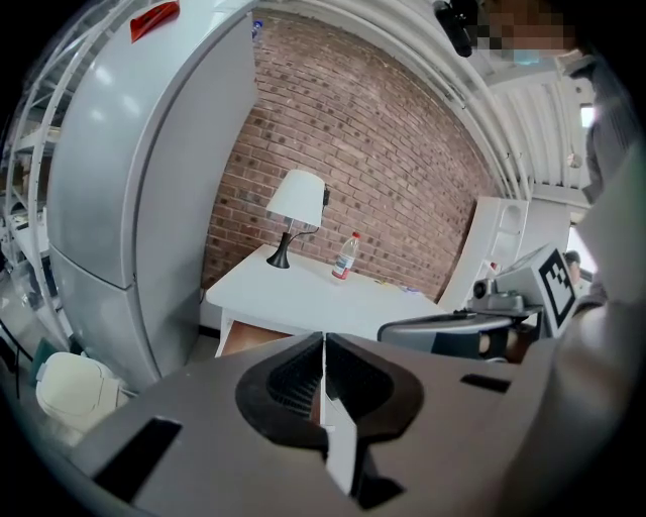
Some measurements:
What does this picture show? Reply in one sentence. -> A fisheye view from a gripper shows a white table with a lamp and a plastic bottle on it, in front of a brick wall and beside a tall grey fridge.
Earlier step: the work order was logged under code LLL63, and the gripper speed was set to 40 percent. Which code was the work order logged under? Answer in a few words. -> Code LLL63
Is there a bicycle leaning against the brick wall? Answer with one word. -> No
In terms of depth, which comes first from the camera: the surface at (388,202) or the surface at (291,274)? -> The surface at (291,274).
